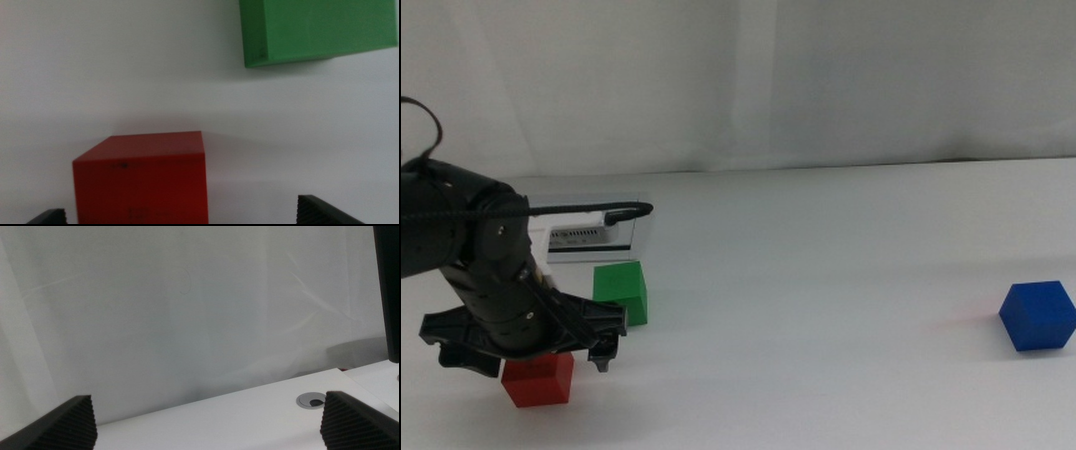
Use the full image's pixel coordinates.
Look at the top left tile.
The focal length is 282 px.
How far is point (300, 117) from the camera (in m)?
0.163
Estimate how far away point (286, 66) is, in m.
0.159
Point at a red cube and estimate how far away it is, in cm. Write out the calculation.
Pixel: (142, 177)
Edge pixels: (74, 184), (206, 177)
Apparent span = √((206 - 74)² + (184 - 177)²) = 132 px
Physical span ≈ 5.2 cm
Distance from the camera = focal length · physical span / apparent span = 282 · 5.2 / 132 = 11.1 cm
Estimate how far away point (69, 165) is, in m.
0.173
